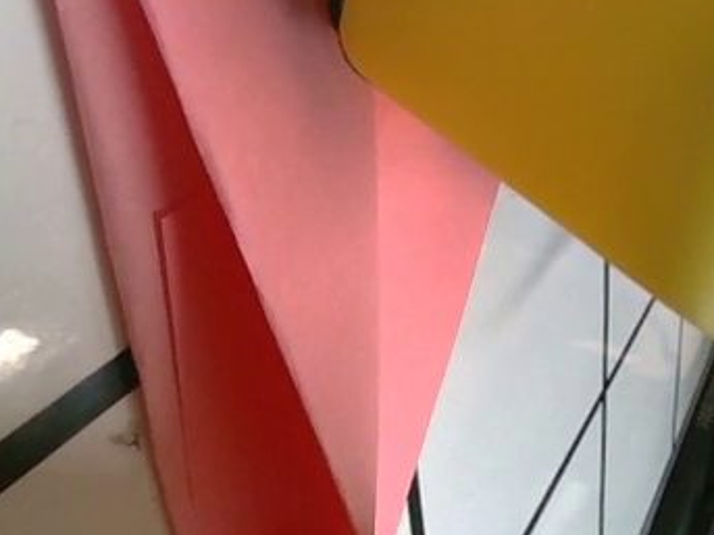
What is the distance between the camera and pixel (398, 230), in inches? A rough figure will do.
4in
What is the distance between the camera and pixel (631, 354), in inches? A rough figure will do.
10in
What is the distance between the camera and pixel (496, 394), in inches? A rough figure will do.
6in
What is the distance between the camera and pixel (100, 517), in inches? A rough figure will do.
3in
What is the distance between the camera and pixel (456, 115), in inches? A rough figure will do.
3in
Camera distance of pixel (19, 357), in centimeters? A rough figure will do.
6cm
